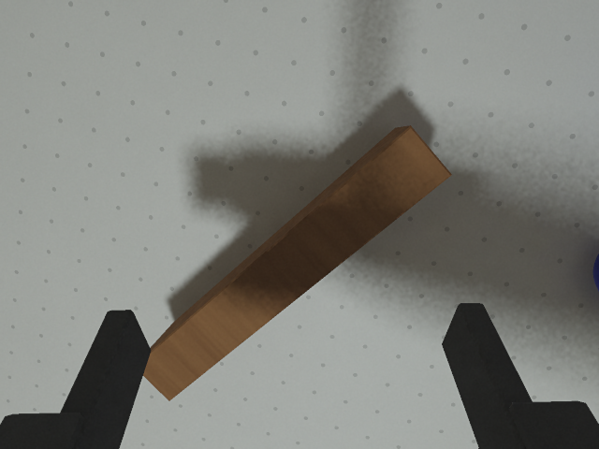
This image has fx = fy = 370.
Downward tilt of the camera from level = 75°
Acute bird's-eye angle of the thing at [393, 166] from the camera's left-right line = 42°
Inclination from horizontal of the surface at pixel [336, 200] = 1°
